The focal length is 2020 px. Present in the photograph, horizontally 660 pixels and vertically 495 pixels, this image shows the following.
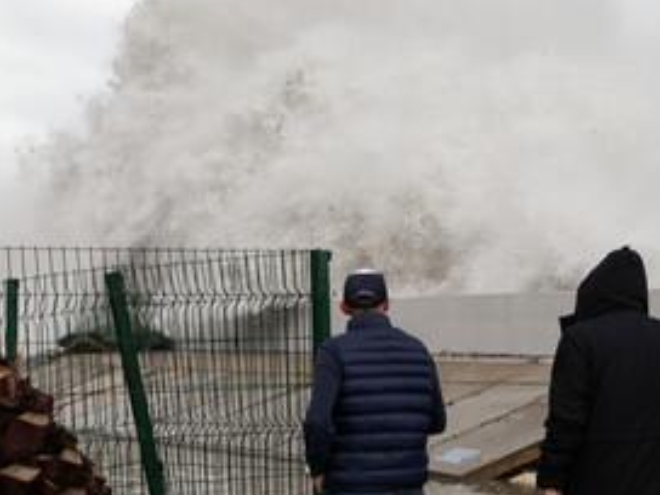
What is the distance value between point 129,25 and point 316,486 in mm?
61148

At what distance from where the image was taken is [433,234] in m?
55.1

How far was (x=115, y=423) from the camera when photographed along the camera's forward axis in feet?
29.8

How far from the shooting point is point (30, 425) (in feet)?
17.6

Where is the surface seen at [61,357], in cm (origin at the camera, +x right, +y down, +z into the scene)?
(-120, 49, 906)

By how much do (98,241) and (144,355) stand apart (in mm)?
58557

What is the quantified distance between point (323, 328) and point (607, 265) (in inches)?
62.6

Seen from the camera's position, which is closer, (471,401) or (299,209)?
(471,401)

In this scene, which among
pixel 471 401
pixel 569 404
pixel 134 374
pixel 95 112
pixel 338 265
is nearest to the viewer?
pixel 569 404

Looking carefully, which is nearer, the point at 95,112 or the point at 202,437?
the point at 202,437

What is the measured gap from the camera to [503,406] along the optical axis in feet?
82.8

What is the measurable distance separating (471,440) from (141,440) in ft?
48.9

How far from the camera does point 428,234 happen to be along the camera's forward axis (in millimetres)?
55198

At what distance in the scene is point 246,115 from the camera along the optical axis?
6193cm

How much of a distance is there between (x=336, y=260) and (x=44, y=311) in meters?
46.7

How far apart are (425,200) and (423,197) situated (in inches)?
4.5

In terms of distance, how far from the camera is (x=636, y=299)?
7633mm

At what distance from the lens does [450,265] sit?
5431 centimetres

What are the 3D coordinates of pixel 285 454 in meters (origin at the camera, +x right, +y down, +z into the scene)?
(-0.20, 0.90, 8.81)

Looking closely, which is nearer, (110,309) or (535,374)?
(110,309)

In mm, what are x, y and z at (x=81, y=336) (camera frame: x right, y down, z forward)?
(-1112, 396, 9057)

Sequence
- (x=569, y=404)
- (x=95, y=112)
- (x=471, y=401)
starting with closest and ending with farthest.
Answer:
(x=569, y=404) < (x=471, y=401) < (x=95, y=112)

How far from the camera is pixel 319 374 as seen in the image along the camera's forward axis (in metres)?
7.51
